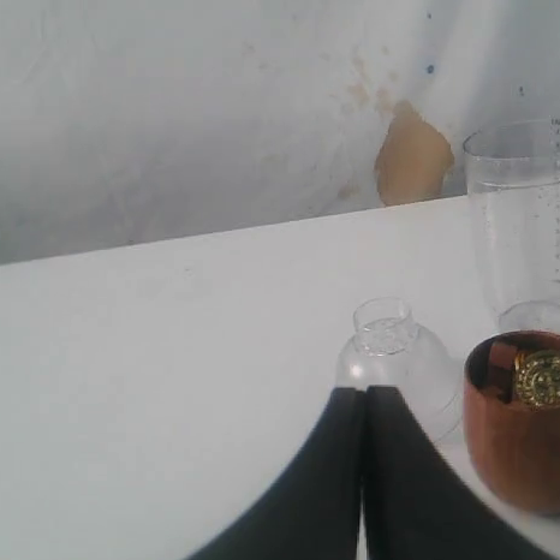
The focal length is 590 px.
Which way must you shift to be aligned with the brown cup at pixel (542, 459): left or right? Answer: From the hand's current position, the brown cup at pixel (542, 459) is to the right.
Which way must you shift to be aligned with the frosted cup at pixel (529, 168): left or right? Answer: From the hand's current position, the frosted cup at pixel (529, 168) is to the right.
Along the gripper's forward direction, how far do the fingertips have left to the brown cup at pixel (542, 459) in centimetres? Answer: The remaining forward travel before the fingers are even with the brown cup at pixel (542, 459) is 13.3 centimeters.
What distance along the pointing axis separates the jaws from the frosted cup at pixel (529, 168) in centimetres? Answer: Ignoring sideways offset, the frosted cup at pixel (529, 168) is ahead of the fingertips along the gripper's pointing direction by 28.5 centimeters.
